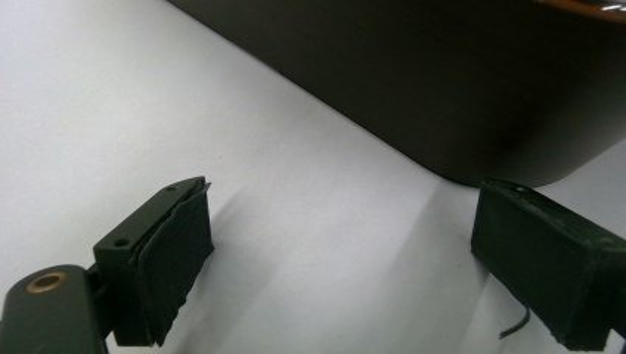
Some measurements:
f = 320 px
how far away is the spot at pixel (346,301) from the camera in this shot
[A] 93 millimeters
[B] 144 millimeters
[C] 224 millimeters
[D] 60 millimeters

[A]

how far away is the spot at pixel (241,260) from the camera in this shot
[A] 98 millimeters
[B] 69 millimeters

[A]

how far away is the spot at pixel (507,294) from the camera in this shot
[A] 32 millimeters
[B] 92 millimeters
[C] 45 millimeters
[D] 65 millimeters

[B]

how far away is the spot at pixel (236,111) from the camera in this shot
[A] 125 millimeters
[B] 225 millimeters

[A]

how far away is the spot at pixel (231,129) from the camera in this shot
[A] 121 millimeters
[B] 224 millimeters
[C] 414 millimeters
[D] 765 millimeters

[A]

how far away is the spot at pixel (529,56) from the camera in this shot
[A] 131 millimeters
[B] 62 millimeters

[B]

